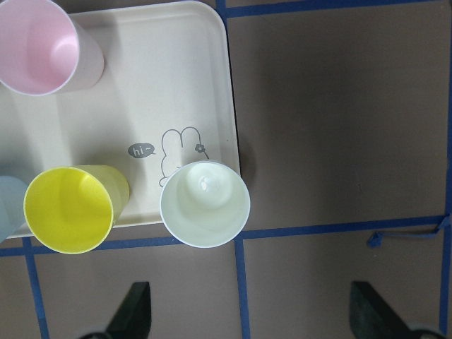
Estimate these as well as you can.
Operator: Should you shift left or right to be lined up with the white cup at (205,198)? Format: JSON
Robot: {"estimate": "left"}
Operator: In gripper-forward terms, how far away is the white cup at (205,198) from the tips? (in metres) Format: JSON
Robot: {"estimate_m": 0.203}
